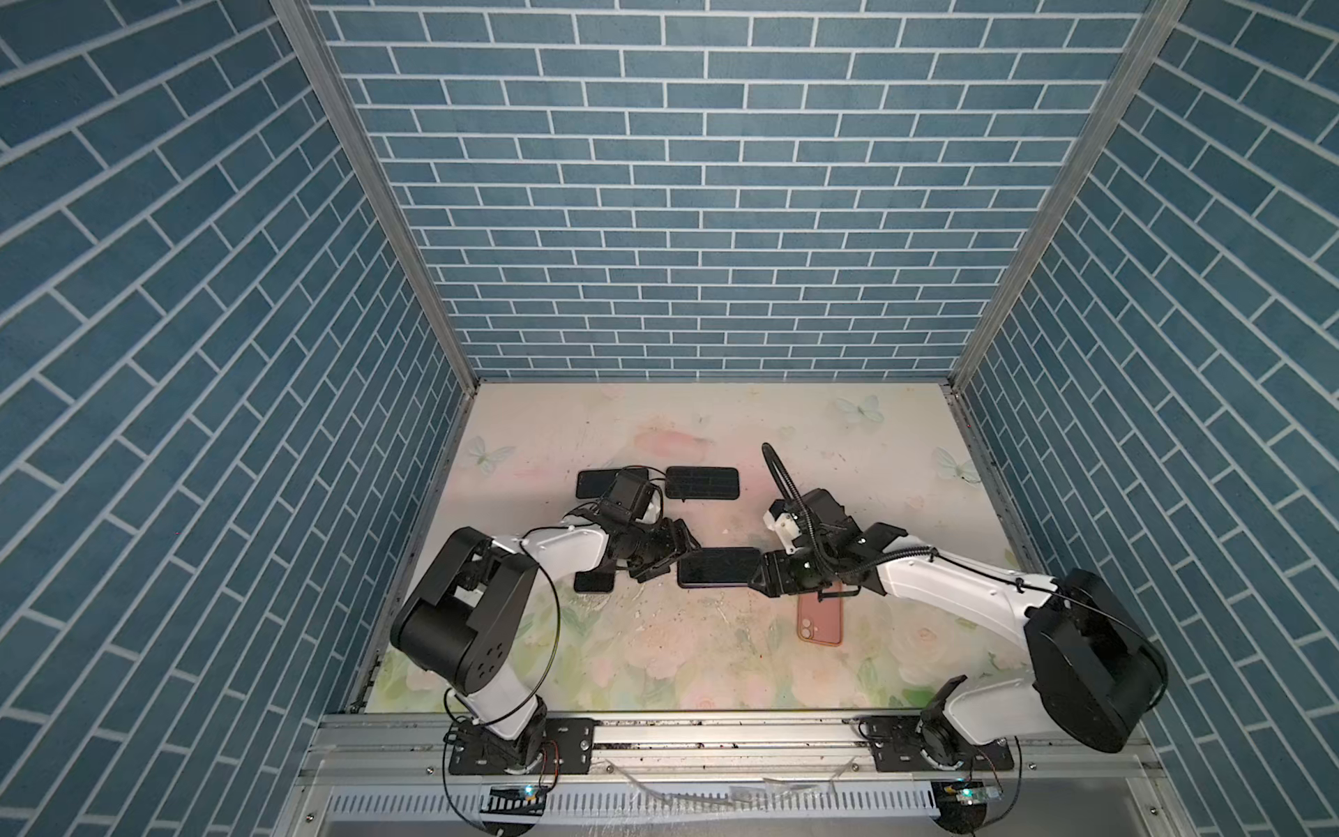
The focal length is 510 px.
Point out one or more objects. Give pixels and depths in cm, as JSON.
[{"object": "aluminium base rail", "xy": [685, 770], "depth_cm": 74.3}]
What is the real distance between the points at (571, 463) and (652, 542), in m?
0.35
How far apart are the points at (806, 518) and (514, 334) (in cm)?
81.5
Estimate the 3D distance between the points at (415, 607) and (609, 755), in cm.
43.8
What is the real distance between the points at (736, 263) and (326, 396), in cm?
74.8
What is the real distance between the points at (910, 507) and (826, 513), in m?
0.41
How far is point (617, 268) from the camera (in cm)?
103.7
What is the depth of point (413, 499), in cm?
103.8
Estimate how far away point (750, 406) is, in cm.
120.8
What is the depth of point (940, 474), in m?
1.08
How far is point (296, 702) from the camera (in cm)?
72.1
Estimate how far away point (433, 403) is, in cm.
112.6
